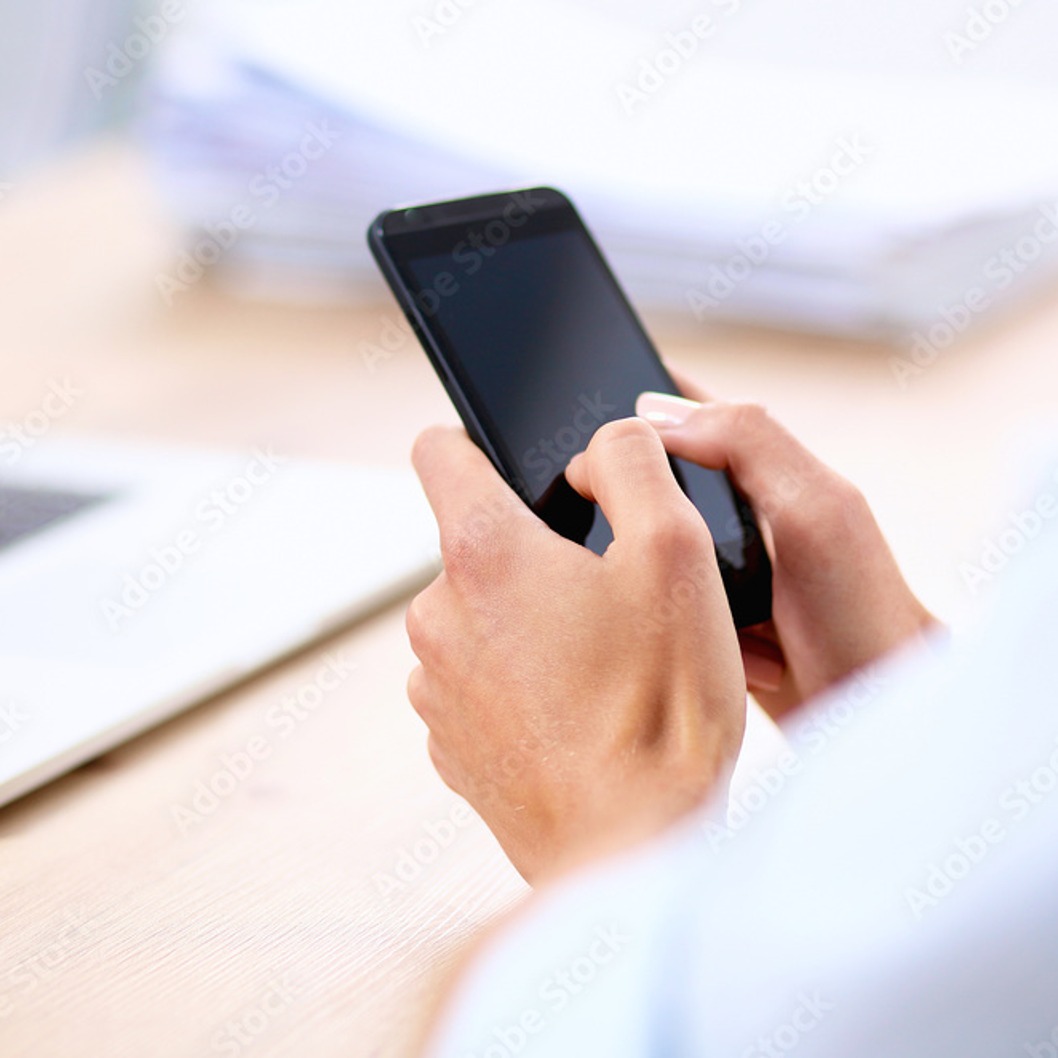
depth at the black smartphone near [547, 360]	49.8 cm
